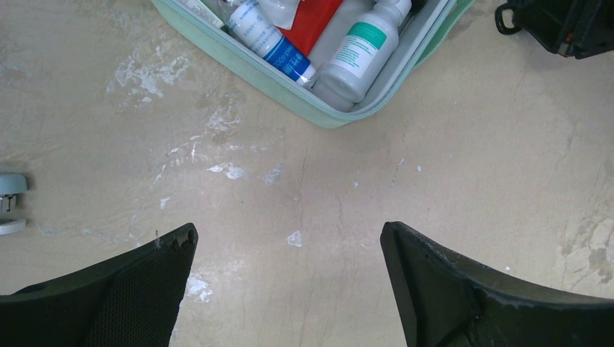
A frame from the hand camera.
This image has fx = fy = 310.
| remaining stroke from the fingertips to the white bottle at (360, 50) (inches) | 7 |
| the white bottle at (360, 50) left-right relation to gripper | right |
